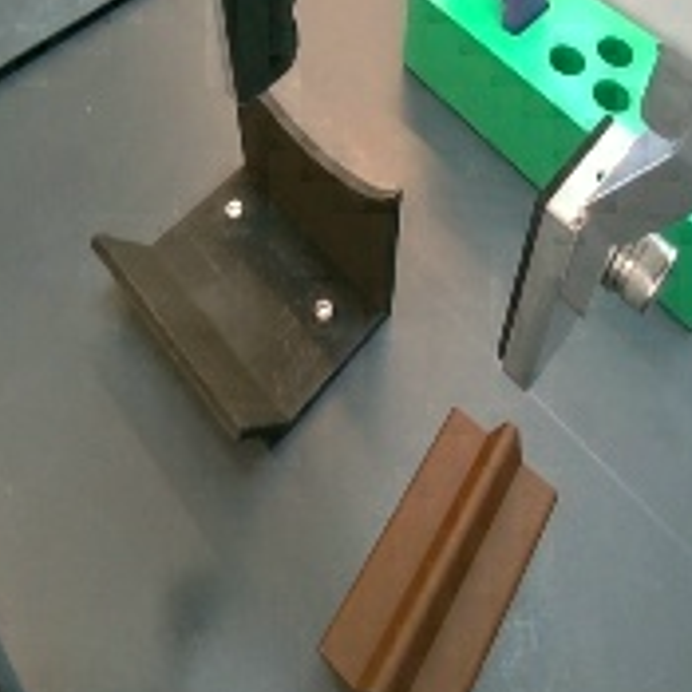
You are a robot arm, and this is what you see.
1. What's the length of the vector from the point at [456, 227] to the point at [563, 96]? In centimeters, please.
8.2
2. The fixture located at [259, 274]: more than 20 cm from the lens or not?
Yes.
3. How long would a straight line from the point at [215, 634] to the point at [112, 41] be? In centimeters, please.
32.6
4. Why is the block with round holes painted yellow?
The block with round holes is green, not yellow.
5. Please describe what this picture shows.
The picture shows a grey surface with a dark bracket-like holder, a brown ridged piece and a green block with holes, with metallic and dark gripper parts visible at the edges.
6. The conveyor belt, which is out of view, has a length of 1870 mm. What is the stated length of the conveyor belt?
The stated length of the conveyor belt is 1870 mm.
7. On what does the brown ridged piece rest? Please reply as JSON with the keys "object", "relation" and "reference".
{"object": "brown ridged piece", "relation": "on", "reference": "grey surface"}
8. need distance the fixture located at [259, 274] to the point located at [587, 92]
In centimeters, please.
20.2
